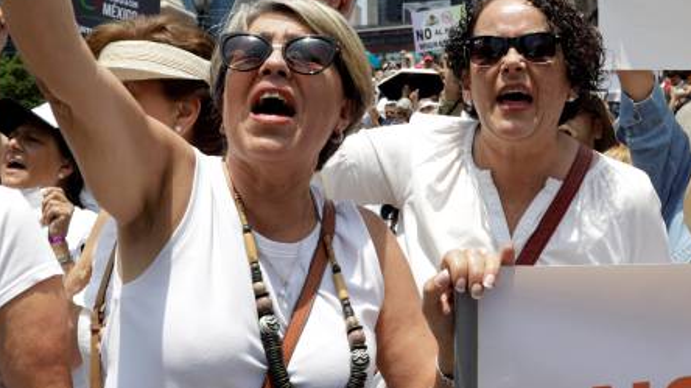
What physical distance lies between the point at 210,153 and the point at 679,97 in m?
7.70

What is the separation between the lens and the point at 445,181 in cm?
280

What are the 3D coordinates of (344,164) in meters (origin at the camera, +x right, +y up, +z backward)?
(0.00, 0.08, -2.90)

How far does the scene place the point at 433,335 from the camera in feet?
7.25

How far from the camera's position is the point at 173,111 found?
118 inches

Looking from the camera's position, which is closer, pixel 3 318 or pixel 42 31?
pixel 42 31

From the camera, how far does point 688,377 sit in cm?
237

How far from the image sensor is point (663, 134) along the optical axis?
12.8 feet

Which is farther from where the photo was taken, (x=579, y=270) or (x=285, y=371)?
(x=579, y=270)

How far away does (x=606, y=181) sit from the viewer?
9.08ft

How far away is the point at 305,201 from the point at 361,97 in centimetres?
25

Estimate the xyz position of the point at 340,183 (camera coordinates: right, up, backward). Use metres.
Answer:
(-0.01, 0.03, -2.89)

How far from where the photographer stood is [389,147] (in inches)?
113

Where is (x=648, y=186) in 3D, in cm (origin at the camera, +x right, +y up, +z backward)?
(74, 2, -278)

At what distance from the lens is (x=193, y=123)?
9.96ft

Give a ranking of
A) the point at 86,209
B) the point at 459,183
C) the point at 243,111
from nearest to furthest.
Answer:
the point at 243,111 < the point at 459,183 < the point at 86,209

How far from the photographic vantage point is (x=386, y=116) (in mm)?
11437

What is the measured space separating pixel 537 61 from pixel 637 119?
1.12 m

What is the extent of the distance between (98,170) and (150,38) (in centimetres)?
131

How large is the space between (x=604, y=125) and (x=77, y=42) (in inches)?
108

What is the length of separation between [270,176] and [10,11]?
567mm

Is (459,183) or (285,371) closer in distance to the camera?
(285,371)

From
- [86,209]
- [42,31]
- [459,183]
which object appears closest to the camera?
[42,31]
